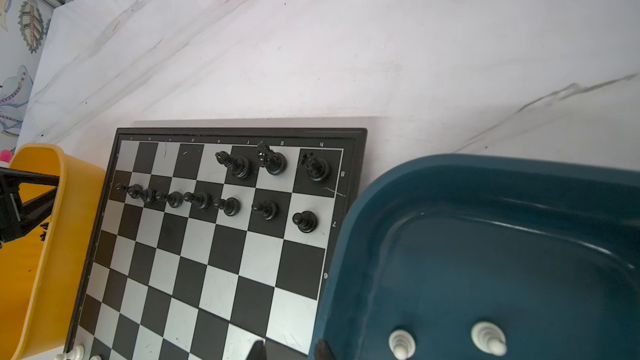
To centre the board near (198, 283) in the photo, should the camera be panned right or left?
left

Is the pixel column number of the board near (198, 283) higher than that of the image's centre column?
no

